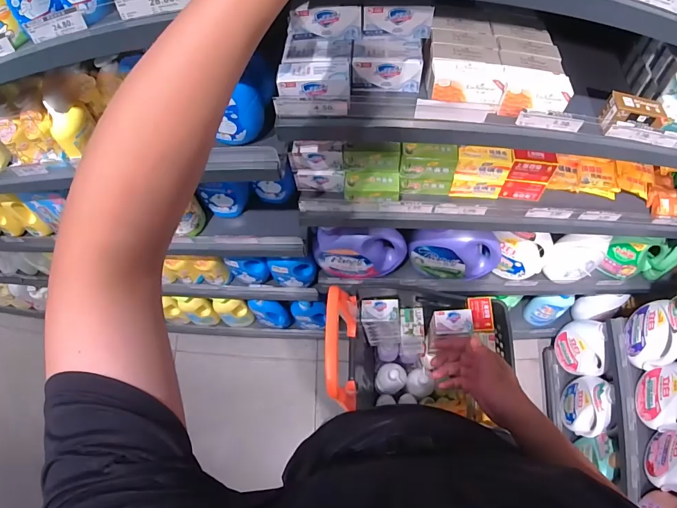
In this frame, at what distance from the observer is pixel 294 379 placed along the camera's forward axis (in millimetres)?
1564

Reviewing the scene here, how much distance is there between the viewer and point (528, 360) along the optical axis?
169.8 centimetres

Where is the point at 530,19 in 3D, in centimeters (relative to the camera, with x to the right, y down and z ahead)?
(30.2, -39.1, 57.3)

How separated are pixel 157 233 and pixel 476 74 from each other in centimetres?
45.7

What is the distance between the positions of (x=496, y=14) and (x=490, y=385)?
0.570 meters

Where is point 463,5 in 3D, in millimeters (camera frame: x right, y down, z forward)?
(188, -404, 584)

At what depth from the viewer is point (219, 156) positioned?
693 mm

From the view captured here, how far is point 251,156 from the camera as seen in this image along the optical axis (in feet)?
2.218

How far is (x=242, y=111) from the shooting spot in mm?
597

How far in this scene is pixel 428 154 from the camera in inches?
28.17

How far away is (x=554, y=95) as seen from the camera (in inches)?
19.95

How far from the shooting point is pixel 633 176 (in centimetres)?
76.6

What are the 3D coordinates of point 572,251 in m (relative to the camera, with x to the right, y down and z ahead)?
(0.610, -0.006, 0.997)

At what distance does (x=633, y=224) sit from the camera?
78.1cm
